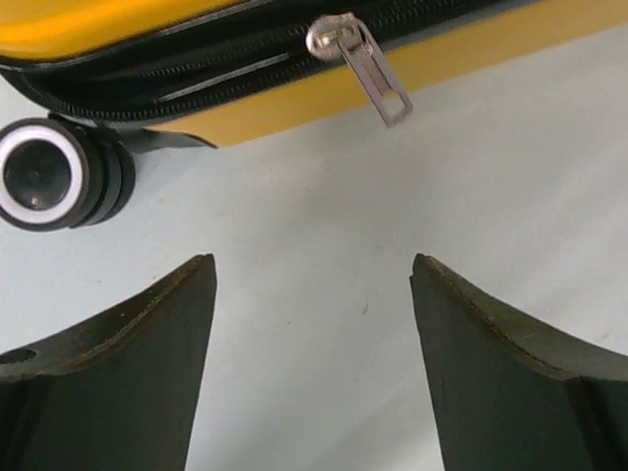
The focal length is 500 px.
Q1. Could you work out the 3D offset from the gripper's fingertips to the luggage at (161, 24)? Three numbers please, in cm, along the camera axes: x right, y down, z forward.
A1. (-4.3, -6.8, -0.9)

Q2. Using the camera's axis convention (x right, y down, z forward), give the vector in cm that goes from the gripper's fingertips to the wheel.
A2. (-12.4, -3.1, 8.9)

